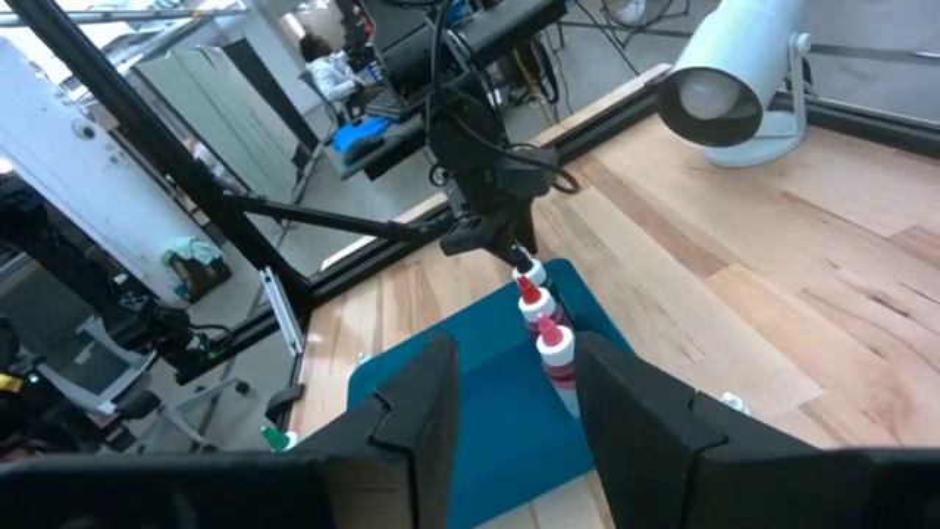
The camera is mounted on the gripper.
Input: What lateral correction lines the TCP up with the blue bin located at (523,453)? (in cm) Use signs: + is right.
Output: 2.5
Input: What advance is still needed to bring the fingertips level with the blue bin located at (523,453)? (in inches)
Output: 6.8
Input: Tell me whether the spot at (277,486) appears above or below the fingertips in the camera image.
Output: below
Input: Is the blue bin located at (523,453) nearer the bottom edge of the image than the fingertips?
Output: yes
